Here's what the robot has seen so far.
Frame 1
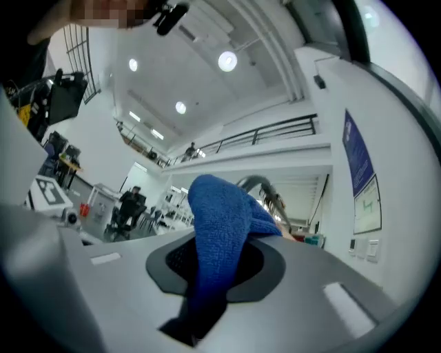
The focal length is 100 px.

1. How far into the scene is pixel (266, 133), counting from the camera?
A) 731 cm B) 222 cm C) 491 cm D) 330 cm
B) 222 cm
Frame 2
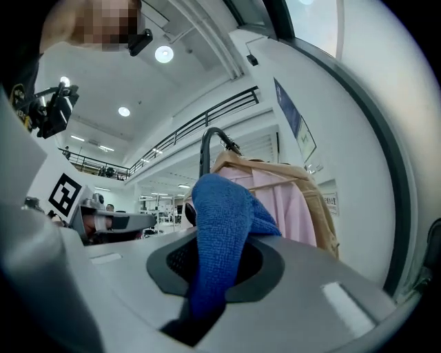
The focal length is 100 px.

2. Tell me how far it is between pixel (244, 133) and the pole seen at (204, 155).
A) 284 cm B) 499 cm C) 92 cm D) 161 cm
D) 161 cm
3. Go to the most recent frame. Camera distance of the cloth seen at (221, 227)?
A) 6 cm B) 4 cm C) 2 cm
A) 6 cm
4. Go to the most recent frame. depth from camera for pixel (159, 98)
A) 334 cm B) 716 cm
A) 334 cm
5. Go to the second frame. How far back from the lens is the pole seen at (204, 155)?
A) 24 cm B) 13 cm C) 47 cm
A) 24 cm
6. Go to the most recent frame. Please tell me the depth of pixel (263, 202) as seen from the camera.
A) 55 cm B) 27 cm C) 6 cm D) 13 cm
B) 27 cm
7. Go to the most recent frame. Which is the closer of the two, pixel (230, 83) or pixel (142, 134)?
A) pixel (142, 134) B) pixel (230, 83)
B) pixel (230, 83)
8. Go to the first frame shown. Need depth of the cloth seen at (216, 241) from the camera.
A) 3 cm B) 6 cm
B) 6 cm
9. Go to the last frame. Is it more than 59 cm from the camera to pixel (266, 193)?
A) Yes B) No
B) No
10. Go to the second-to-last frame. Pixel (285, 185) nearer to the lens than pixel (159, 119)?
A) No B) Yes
B) Yes
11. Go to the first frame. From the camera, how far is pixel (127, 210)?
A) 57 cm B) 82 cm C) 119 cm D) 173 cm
D) 173 cm
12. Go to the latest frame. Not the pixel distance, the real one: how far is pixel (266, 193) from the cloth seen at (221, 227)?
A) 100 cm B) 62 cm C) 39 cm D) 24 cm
D) 24 cm
